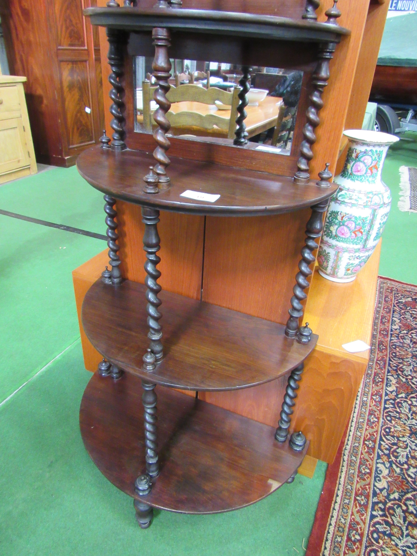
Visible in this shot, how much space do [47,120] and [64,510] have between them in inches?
136

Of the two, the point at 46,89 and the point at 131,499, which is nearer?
the point at 131,499

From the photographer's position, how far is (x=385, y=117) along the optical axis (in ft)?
16.2

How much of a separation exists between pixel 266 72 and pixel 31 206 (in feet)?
8.35

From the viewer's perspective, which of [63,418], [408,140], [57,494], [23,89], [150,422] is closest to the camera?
[150,422]

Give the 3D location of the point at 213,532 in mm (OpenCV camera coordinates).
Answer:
(12, 701, 1061)

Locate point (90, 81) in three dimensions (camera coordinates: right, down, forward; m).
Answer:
(-1.14, -1.90, 3.71)

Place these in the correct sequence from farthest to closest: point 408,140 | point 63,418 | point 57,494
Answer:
point 408,140 → point 63,418 → point 57,494

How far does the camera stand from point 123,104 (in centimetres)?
96

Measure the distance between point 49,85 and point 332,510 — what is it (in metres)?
3.75

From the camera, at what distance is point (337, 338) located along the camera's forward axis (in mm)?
1082

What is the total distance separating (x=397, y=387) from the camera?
1.58 metres

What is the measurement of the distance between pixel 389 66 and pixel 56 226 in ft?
16.1

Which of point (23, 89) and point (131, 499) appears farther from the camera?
point (23, 89)

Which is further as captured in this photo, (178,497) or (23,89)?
(23,89)

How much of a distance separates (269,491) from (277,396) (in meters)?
0.25

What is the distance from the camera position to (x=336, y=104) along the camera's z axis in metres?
0.79

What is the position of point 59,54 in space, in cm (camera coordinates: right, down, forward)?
(-129, -193, 332)

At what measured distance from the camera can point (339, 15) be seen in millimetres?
677

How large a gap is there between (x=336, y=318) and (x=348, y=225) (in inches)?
11.4

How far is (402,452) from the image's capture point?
1.32m

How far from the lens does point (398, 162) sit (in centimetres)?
470

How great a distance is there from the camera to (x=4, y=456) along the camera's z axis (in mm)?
1209
